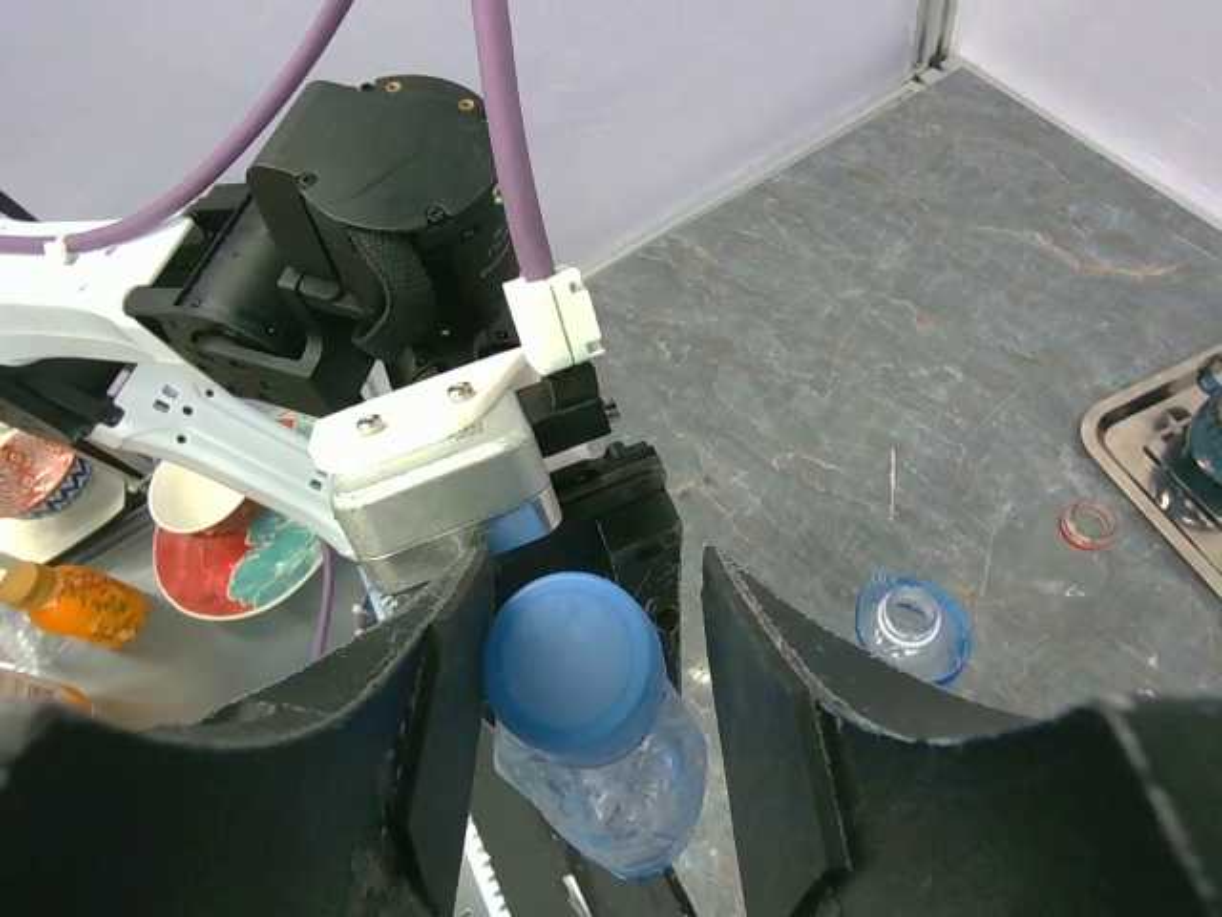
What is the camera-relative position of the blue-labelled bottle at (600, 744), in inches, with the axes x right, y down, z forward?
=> (0.0, 1.9, 4.9)
